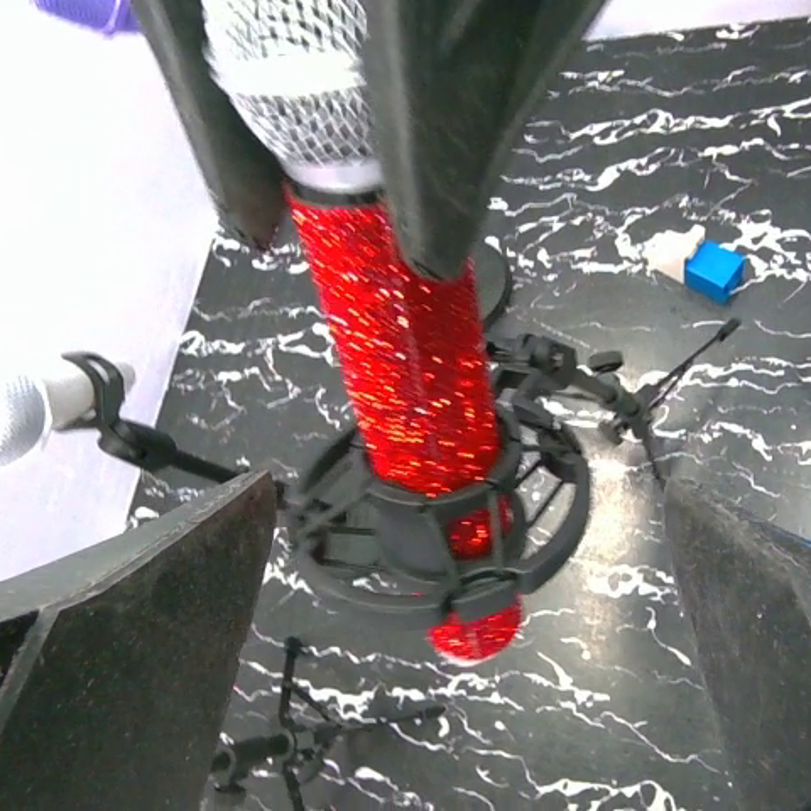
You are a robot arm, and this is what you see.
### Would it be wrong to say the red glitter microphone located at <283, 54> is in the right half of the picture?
yes

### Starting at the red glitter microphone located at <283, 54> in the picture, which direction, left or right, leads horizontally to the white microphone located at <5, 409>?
left

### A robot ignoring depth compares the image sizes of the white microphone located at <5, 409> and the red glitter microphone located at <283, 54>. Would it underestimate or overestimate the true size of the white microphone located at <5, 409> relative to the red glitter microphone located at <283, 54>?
underestimate

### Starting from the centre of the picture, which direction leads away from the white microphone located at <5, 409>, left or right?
right

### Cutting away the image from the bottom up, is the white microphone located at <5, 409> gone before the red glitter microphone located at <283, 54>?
yes

